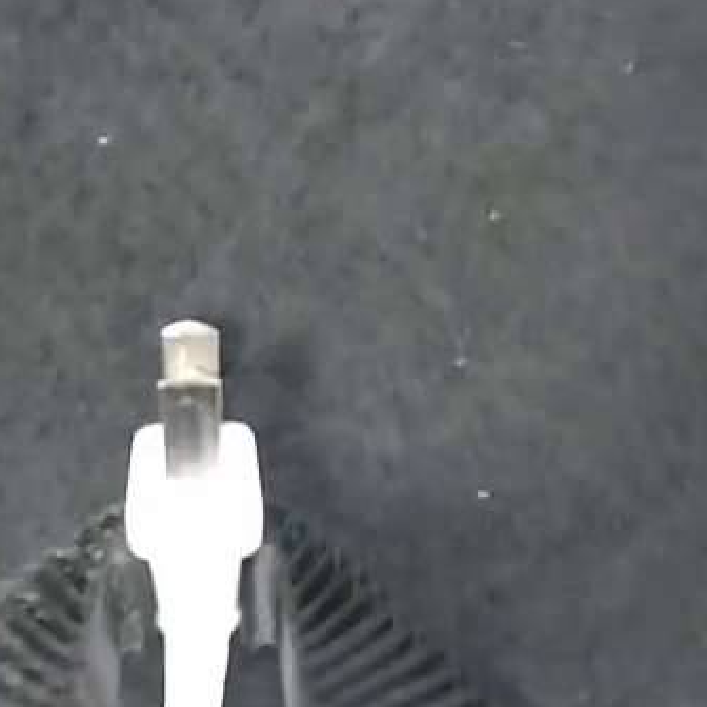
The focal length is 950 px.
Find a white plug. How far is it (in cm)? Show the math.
Location: (194, 485)
Edge pixels: (125, 522), (261, 536)
Apparent size = √((261 - 125)² + (536 - 522)²) = 137 px
Real size ≈ 1.6 cm
Distance from the camera = focal length · real size / apparent size = 950 · 1.6 / 137 = 11.1 cm
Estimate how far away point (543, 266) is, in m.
0.111
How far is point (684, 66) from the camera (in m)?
0.106
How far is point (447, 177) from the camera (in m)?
0.107
